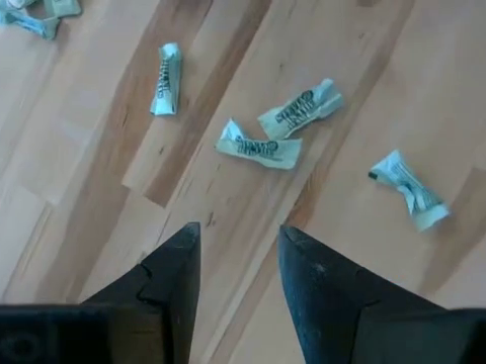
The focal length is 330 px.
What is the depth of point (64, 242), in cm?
28.5
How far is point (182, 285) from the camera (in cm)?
7.3
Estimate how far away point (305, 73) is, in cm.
25.1
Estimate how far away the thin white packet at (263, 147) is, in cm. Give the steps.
Physical span ≈ 6.1 cm
Edge pixels: (220, 134), (297, 157)
Span in pixels = √((297 − 220)² + (157 − 134)²) = 80 px
Depth = focal length × physical span / span in pixels = 330 × 6.1 / 80 = 25.2 cm
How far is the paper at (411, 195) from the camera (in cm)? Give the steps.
Physical span ≈ 5.5 cm
Edge pixels: (381, 161), (434, 221)
Span in pixels = √((434 − 381)² + (221 − 161)²) = 80 px
Depth = focal length × physical span / span in pixels = 330 × 5.5 / 80 = 22.7 cm
